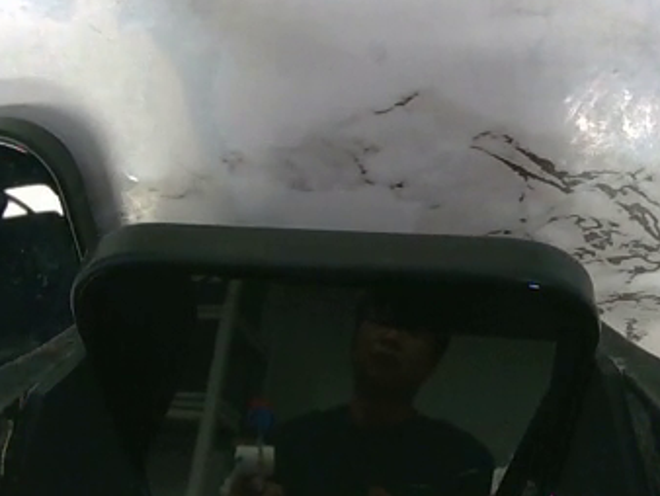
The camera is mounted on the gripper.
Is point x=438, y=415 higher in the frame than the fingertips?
no
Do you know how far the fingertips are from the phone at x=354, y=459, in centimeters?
3.2
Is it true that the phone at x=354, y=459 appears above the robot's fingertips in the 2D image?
no
